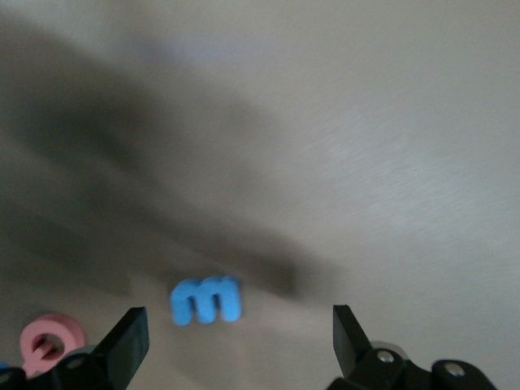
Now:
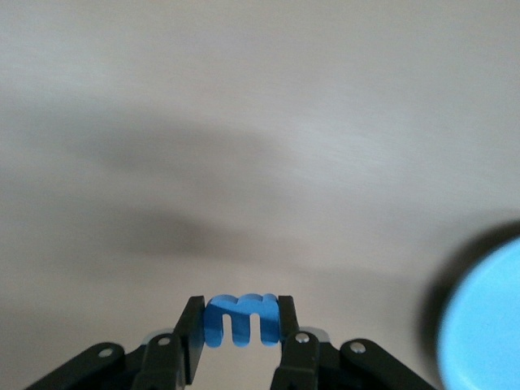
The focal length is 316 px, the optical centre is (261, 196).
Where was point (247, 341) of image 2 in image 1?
moved
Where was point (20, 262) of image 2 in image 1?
[304, 301]
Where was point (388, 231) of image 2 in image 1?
out of view
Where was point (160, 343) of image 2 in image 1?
on the gripper
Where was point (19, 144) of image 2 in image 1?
[379, 137]
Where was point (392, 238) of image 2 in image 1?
out of view
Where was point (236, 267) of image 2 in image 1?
out of view
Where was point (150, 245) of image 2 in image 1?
[493, 326]
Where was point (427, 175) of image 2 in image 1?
out of view
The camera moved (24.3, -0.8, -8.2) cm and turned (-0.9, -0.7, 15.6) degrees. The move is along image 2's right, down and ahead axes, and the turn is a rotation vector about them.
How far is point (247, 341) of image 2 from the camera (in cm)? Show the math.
Same point in image 1: it moved, so can't triangulate
Depth by eye ~ 14.8 cm
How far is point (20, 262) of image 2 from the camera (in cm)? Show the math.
Same point in image 1: (304, 301)
Lens distortion: small
Without the rotation = (304, 301) rotated by (0.9, 0.7, -15.6) degrees = (334, 280)
Parallax in x = 334 - 20 = 314 px
Pixels from centre = 334 - 261 = 73 px
Depth = (focal length * move right - pixels from centre * move ahead) / parallax = (316 * 24.3 - 73 * (-8.2)) / 314 = (7678.8 - (-598.6)) / 314 = 8277.4 / 314 = 26.4 cm
